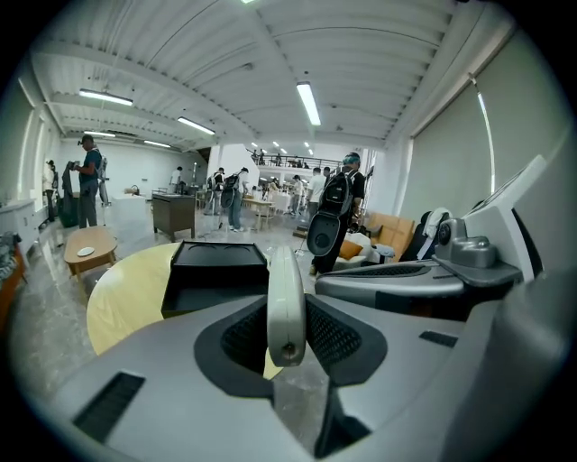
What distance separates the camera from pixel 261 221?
3664 mm

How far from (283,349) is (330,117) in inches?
154.66

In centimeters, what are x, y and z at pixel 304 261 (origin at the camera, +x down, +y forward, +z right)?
(53.9, 234.2, 29.6)

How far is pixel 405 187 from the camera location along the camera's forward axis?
7.218 ft

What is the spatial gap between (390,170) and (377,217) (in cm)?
119.6

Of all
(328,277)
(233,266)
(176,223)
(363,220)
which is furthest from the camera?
(363,220)

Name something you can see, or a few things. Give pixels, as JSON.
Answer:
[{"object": "remote control", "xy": [286, 301]}]

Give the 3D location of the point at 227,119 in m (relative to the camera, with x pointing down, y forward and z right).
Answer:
(-2.997, 2.920, -1.609)

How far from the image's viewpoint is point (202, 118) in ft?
9.16

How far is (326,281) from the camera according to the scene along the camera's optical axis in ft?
0.35

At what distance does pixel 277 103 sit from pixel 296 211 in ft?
11.42

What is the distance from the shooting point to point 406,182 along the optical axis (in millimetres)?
2176

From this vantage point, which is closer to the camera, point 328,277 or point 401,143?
point 328,277

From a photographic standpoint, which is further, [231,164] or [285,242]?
[231,164]

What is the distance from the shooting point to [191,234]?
223.9 cm

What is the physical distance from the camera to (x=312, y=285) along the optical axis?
67.34 inches

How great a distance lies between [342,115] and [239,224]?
3.57 metres

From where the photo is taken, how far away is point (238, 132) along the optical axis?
146.32 inches
